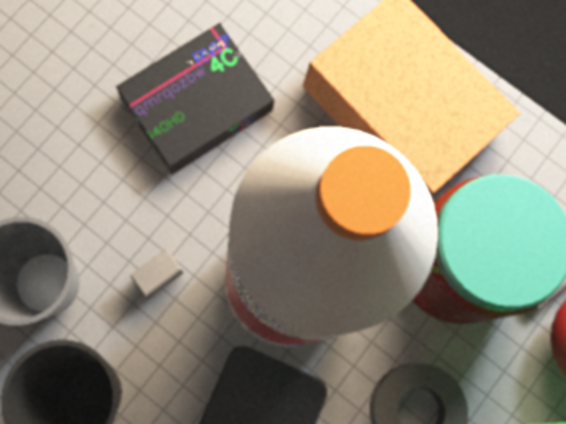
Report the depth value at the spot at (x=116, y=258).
approximately 56.5 centimetres
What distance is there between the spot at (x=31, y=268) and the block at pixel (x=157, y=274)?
approximately 9.2 centimetres
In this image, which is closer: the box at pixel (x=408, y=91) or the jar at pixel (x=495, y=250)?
the jar
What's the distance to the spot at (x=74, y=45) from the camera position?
approximately 59.1 centimetres
